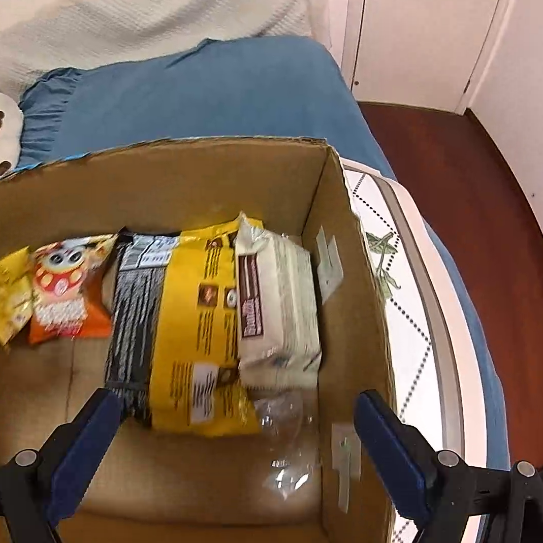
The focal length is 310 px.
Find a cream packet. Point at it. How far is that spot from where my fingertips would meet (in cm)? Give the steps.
Where the fingertips would meet: at (241, 389), depth ~ 12.9 cm
Cream packet: at (279, 301), depth ~ 19.0 cm
Forward = object depth - fingertip depth = 19.0 - 12.9 = 6.1 cm
Right of the fingertips ~ 2.3 cm
Down from the fingertips ~ -3.8 cm
Straight-line distance = sqrt(forward**2 + right**2 + down**2) = sqrt(6.1**2 + 2.3**2 + (-3.8)**2) = 7.5 cm
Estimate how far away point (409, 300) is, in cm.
23.6
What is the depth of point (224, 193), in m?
0.199
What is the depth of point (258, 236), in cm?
20.8
